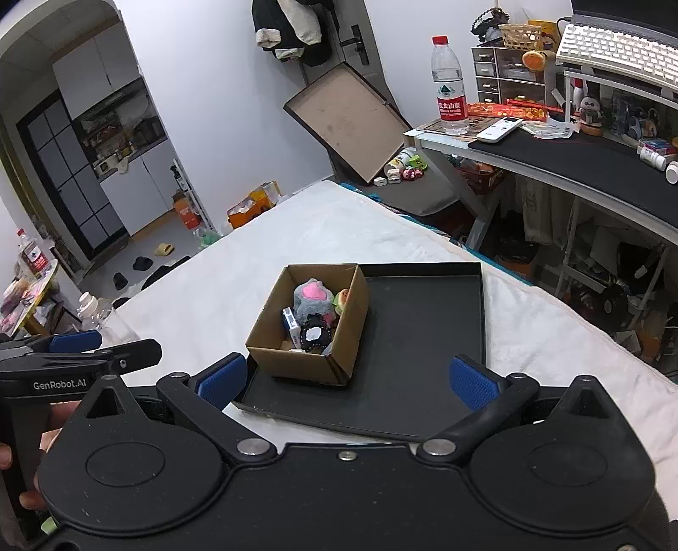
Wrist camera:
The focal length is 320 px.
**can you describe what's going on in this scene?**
a black gripper with blue pads is facing a white-covered surface, where an open cardboard box holding a plush toy and other small items sits on a black tray. to the right is a cluttered desk with a water bottle and a keyboard, and a kitchen area shows through an opening on the left. part of a hand and another device marked genrobot.ai are visible at the left edge.

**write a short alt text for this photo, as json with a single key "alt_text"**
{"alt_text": "A black gripper with blue pads in front of a small open box of items on a black tray, in a cluttered room"}

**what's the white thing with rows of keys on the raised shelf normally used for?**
typing on a computer

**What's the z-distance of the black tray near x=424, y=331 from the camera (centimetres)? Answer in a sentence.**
The photo places the black tray near x=424, y=331 at a depth of 54.1 cm.

